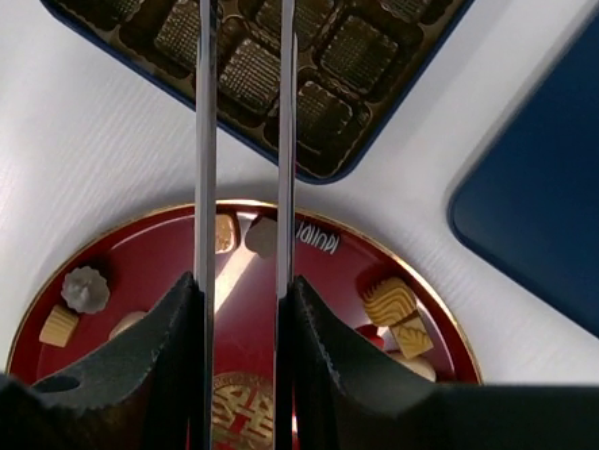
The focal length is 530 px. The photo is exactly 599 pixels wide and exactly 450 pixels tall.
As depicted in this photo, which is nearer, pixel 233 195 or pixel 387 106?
pixel 387 106

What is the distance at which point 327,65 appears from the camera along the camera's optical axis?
29.8 cm

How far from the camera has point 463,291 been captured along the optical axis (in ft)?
1.080

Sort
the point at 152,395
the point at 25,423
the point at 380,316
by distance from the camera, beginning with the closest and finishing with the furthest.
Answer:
the point at 25,423 < the point at 152,395 < the point at 380,316

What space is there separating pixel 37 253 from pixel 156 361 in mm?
286

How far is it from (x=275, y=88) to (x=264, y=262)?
103mm

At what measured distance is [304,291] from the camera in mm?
127

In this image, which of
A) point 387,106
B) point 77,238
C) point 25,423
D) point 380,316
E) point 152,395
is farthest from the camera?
point 77,238

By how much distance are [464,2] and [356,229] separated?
13.5 cm

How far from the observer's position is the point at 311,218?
30.2cm

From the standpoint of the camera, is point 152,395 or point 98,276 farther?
point 98,276

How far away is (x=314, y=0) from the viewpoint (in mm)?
290

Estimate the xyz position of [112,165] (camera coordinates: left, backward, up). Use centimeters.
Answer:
(11.5, -31.6, 3.7)

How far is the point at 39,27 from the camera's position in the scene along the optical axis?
29.9 cm

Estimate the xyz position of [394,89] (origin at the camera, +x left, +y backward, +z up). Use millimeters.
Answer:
(-44, -255, 64)

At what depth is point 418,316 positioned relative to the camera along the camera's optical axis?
1.029ft

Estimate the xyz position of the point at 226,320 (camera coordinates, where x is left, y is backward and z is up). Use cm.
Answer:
(4.6, -33.1, -6.0)

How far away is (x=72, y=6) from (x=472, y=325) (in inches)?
11.38

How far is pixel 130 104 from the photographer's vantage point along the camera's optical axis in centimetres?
30.8

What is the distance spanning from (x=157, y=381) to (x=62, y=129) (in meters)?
0.280

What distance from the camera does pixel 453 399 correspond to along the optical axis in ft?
0.116

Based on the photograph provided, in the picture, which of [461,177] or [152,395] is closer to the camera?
[152,395]

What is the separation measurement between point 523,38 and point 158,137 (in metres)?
0.213
